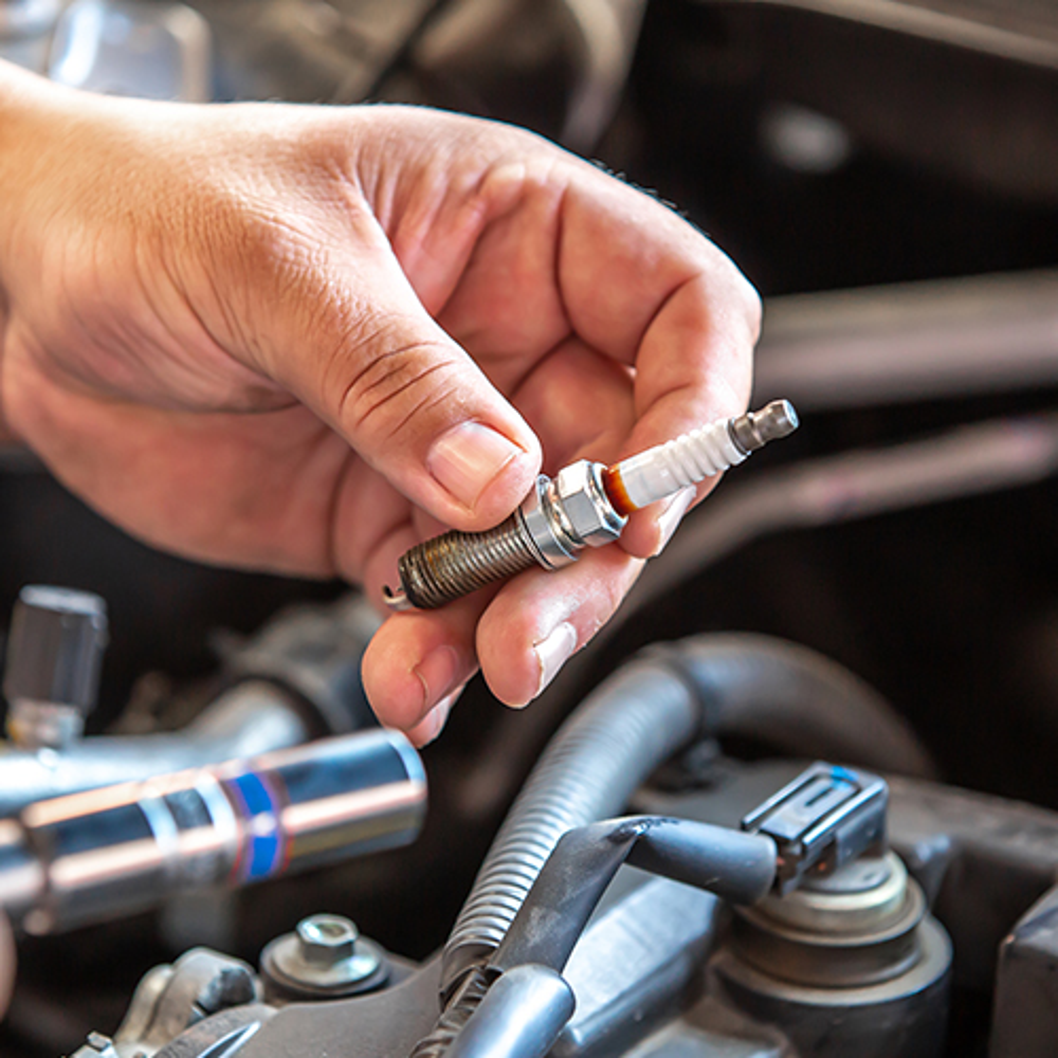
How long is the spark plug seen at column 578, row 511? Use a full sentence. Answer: Taking its longest dimension, the spark plug seen at column 578, row 511 measures about 8.4 cm.
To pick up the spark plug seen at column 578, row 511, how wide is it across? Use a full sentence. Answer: A gripper closing on the spark plug seen at column 578, row 511 needs an opening of about 1.5 cm.
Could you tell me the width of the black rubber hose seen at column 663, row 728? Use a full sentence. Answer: A grasp on the black rubber hose seen at column 663, row 728 requires a jaw opening of about 2.2 cm.
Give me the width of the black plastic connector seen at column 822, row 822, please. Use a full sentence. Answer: The breadth of the black plastic connector seen at column 822, row 822 is about 2.4 cm.
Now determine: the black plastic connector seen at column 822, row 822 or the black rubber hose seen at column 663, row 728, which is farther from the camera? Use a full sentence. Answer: Given the black plastic connector seen at column 822, row 822 and the black rubber hose seen at column 663, row 728, the farther one from the lens is the black rubber hose.
